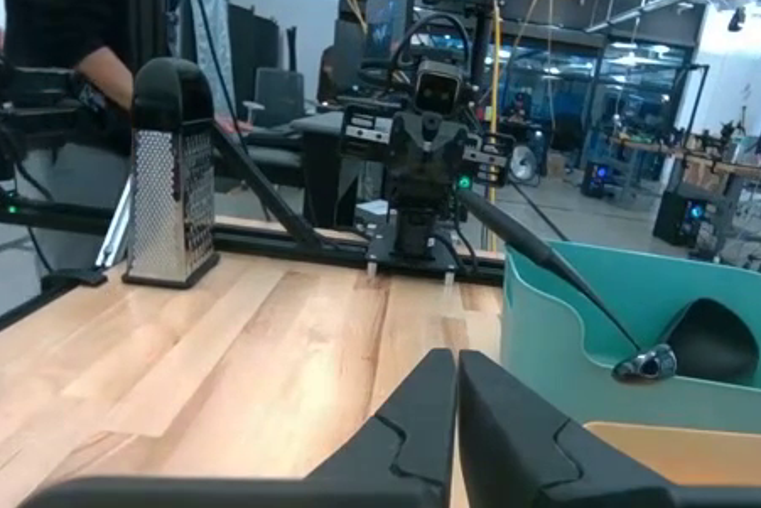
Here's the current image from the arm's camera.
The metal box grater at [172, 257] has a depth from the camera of 62 centimeters.
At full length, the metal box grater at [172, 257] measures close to 25 centimeters.
